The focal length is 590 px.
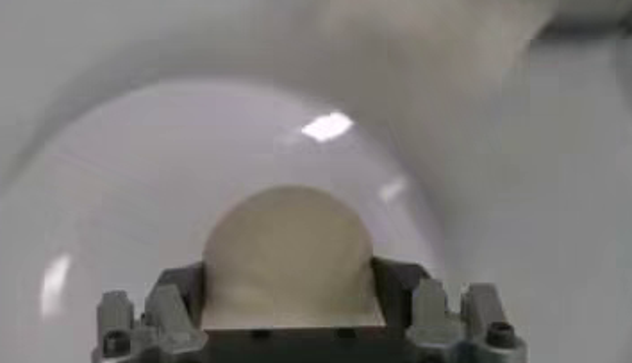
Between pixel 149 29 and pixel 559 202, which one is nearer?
pixel 149 29

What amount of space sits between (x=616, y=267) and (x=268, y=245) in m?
0.357

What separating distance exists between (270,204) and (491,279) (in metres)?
0.273

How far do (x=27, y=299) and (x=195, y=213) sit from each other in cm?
12.2

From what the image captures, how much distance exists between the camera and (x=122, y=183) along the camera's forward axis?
38.7 cm

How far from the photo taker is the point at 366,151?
16.24 inches

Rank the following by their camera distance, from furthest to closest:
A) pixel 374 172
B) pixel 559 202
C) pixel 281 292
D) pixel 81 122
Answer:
pixel 559 202, pixel 374 172, pixel 81 122, pixel 281 292

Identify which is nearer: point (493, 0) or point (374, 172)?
point (493, 0)

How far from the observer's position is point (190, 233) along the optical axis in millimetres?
402

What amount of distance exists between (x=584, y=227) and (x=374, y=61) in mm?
210

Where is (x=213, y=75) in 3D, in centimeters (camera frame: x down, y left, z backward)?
(-7.4, 7.2, -40.6)

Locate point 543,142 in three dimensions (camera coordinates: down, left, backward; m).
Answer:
(-0.031, -0.173, -0.461)

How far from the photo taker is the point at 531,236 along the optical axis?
461mm

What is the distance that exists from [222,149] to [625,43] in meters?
0.329

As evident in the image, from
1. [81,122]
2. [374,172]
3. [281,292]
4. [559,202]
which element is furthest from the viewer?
[559,202]

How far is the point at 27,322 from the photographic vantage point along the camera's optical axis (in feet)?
1.241

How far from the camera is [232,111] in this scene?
39.0 centimetres

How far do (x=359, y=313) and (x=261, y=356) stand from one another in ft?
0.262

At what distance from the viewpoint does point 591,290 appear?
47.3 cm

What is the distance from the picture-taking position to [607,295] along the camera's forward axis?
47.7 centimetres

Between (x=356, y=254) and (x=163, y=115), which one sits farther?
(x=163, y=115)

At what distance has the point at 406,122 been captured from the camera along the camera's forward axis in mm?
437

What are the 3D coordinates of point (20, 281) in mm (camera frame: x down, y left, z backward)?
(65, 193, -373)
